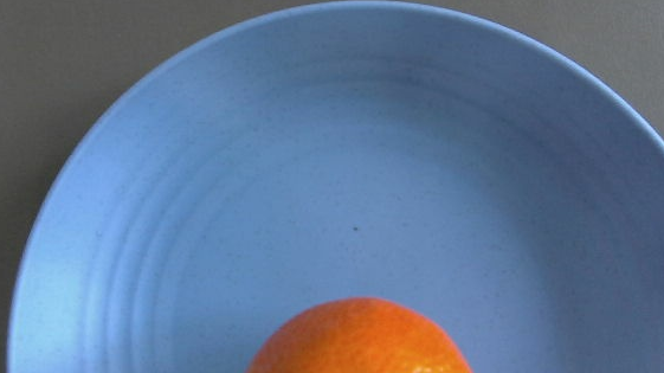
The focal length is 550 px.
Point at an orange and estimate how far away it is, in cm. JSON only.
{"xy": [353, 354], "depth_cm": 13.4}
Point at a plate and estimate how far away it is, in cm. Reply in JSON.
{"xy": [411, 155], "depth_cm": 19.5}
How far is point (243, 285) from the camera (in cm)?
20.0
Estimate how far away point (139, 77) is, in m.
0.212
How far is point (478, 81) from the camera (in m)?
0.182
